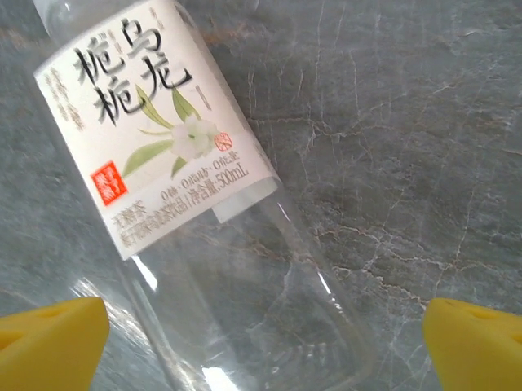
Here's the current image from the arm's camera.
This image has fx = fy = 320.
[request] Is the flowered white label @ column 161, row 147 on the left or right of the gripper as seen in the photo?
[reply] left
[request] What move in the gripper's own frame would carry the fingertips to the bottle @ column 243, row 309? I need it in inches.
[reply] 0.4 to the left, 1.7 down, 1.7 forward
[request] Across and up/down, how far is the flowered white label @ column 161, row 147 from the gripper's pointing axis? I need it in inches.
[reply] 1.4 to the left, 1.6 up
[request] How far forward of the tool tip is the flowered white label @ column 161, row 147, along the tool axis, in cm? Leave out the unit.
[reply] 3.4
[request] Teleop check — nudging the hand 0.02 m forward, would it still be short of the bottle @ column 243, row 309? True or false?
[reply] true
